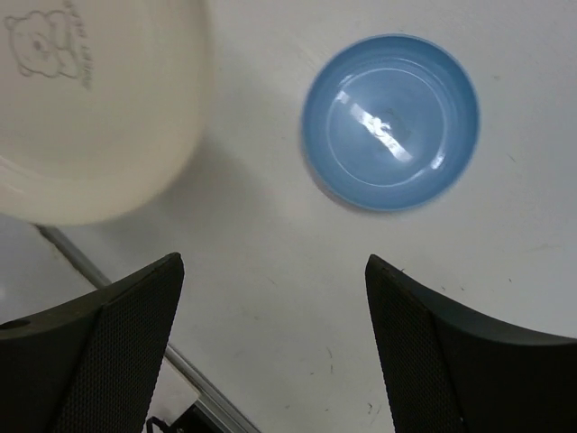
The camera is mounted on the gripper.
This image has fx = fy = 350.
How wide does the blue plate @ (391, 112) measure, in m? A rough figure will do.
Roughly 0.20 m.

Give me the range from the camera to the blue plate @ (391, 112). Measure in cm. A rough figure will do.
Roughly 42 cm.

